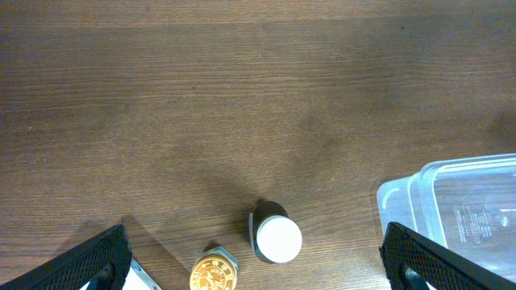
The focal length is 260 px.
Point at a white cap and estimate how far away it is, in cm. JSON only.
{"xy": [278, 234], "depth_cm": 17.8}
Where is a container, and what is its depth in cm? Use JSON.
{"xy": [452, 201], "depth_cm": 30.7}
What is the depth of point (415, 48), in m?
0.356
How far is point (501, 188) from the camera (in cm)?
31.5
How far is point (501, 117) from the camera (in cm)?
33.9
